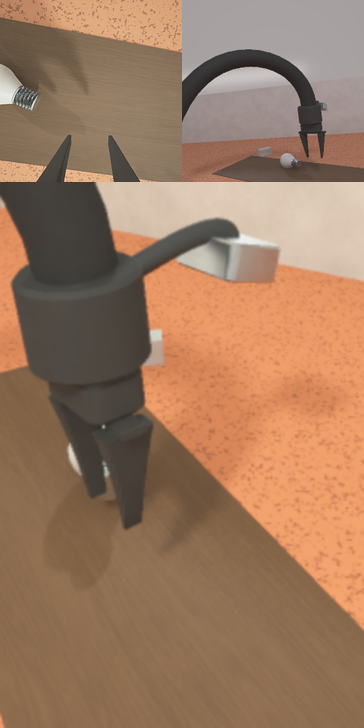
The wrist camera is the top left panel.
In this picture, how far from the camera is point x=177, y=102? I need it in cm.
approximately 20.9cm
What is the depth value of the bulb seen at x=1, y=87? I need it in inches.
approximately 6.3in
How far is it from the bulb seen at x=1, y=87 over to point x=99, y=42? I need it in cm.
approximately 13.1cm
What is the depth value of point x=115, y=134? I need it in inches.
approximately 8.9in
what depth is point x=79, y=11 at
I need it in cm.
approximately 17.8cm
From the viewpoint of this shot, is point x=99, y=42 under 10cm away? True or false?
false
